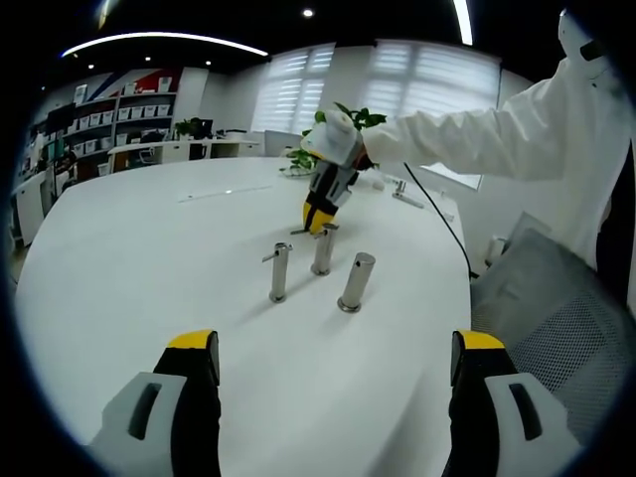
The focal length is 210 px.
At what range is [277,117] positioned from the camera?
3138 mm

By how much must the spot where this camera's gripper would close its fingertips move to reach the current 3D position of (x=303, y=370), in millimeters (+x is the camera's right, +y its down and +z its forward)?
(-26, 43, 30)

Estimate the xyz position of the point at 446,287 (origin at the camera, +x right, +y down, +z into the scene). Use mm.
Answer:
(188, 74, 306)

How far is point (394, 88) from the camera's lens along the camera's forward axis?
2.04 m

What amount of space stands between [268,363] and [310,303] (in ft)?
0.28

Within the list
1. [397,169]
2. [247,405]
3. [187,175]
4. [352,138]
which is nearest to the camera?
[247,405]

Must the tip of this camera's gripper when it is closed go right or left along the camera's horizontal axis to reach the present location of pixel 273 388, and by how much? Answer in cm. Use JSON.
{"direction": "left", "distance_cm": 4.7}

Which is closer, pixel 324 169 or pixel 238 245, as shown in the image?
pixel 238 245

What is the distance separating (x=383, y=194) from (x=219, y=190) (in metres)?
0.65

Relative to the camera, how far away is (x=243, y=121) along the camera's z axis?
11.884 ft

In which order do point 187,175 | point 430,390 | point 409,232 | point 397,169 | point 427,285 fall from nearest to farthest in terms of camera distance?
1. point 430,390
2. point 427,285
3. point 409,232
4. point 187,175
5. point 397,169

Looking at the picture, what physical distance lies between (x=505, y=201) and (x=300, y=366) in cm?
251.9

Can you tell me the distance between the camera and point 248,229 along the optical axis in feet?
1.10

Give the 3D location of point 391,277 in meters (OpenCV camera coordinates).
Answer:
(0.086, 0.051, 0.299)

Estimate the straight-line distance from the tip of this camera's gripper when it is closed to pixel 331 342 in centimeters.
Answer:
7.0

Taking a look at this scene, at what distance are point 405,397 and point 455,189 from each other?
2.40m

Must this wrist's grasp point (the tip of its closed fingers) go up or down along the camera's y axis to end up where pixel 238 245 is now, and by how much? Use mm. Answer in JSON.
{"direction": "up", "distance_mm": 54}

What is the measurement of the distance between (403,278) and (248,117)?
4.53 metres

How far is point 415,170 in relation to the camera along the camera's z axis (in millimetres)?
2201

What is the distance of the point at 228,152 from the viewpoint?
111.30 inches

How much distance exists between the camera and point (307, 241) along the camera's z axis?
0.34 m

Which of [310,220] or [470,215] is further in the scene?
[470,215]

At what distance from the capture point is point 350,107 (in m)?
2.42

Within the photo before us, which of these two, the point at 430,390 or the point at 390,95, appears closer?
the point at 430,390

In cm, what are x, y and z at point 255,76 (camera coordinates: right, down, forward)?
(-162.1, -354.2, 323.0)

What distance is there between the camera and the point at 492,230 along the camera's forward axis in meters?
1.85

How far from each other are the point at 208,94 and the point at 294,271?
5.72 meters
